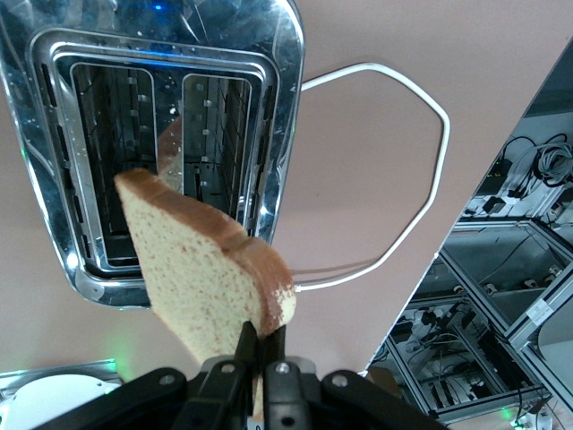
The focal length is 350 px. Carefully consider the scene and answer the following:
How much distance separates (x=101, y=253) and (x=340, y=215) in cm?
35.6

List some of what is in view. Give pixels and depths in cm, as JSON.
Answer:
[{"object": "bread", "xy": [201, 270], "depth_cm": 16.9}]

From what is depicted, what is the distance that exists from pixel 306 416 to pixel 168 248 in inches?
4.86

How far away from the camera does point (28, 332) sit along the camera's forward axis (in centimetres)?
50.8

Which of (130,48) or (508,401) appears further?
(508,401)

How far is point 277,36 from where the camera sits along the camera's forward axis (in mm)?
180

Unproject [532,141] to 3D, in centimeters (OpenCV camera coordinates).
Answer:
(106.2, -32.5, 149.5)

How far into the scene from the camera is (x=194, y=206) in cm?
17.6

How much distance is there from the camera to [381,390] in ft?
0.344

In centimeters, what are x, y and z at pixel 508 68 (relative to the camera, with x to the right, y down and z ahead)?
(28.6, -19.2, 44.6)

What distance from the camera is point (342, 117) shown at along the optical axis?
42.5cm

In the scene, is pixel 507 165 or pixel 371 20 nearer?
pixel 371 20

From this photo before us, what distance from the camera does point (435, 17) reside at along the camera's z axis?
1.244ft

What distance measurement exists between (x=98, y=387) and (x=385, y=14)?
2.355 ft

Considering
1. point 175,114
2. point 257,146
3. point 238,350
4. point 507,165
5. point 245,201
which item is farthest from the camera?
point 507,165

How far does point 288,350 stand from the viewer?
2.415 feet

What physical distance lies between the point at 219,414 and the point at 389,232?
530 mm

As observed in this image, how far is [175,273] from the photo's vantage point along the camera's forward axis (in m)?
0.190
